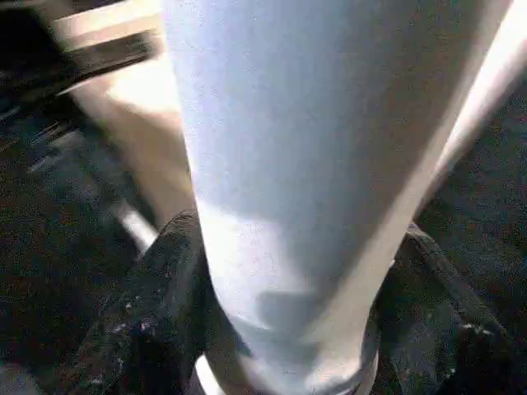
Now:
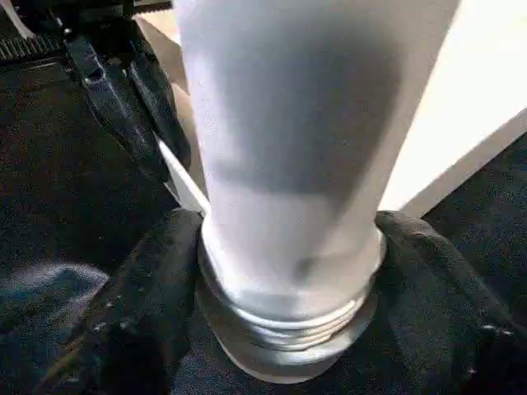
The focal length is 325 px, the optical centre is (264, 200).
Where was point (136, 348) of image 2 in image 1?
on the gripper
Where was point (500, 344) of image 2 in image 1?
on the gripper
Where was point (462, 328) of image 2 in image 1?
on the gripper
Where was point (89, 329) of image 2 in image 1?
on the gripper
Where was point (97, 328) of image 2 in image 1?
on the gripper
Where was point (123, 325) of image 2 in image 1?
on the gripper
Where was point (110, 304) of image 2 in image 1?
on the gripper
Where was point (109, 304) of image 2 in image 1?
on the gripper
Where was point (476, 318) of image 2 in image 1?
on the gripper
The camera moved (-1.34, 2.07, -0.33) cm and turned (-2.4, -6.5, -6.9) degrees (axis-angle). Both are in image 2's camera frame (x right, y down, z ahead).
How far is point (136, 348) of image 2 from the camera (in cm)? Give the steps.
In image 1: it moves with the camera, so can't triangulate
Depth ≈ 6.0 cm
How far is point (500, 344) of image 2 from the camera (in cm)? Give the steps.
In image 1: it moves with the camera, so can't triangulate
Depth ≈ 5.6 cm
